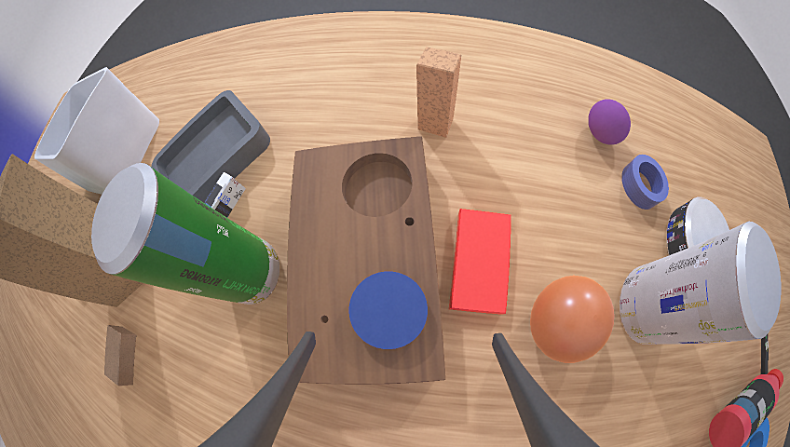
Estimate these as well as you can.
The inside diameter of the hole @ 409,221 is 0.6 cm.
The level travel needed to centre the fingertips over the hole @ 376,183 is 9.8 cm.
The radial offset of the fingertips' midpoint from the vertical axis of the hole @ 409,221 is 6.9 cm.
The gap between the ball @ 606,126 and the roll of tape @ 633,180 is 1.9 cm.
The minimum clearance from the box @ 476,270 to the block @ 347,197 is 0.8 cm.
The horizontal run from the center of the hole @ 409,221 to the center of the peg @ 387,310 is 5.6 cm.
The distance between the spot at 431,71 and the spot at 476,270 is 13.5 cm.
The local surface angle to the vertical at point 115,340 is 89°.
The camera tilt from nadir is 19°.
